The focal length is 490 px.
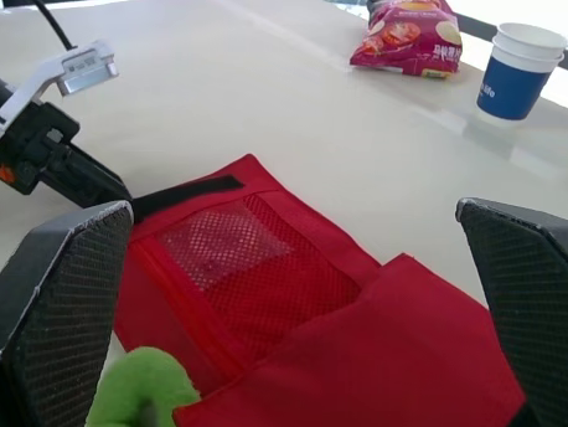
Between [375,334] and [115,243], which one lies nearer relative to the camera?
[115,243]

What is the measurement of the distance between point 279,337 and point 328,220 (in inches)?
4.70

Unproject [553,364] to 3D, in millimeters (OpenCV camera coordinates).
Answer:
(40, 23, 77)

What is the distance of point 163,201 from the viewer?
1.239ft

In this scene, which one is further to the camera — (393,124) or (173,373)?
(393,124)

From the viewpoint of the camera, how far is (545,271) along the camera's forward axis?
78 mm

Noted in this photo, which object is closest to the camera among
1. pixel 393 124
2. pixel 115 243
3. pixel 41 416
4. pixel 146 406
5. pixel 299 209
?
pixel 41 416

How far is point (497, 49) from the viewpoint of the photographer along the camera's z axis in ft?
1.823

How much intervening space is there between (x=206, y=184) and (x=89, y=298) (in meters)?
0.329

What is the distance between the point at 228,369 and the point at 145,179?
193 millimetres

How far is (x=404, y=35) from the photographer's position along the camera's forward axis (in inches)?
25.40

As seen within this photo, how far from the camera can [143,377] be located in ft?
0.829

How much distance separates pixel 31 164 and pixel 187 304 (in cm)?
14.1

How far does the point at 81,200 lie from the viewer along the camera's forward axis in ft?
1.101

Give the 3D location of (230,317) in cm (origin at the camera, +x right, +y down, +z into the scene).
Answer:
(-3.4, 6.4, 30.1)

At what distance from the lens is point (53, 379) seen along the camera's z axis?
65 mm

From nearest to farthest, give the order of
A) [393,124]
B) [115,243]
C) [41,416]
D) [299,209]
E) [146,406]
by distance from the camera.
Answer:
1. [41,416]
2. [115,243]
3. [146,406]
4. [299,209]
5. [393,124]

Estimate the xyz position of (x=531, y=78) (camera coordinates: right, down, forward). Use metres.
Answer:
(0.268, -0.147, 0.541)

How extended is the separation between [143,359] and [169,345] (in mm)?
25

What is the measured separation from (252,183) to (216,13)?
48.2 cm

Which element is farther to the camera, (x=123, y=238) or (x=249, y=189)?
(x=249, y=189)

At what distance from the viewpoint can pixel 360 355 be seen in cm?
28.6

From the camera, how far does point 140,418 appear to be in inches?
9.53
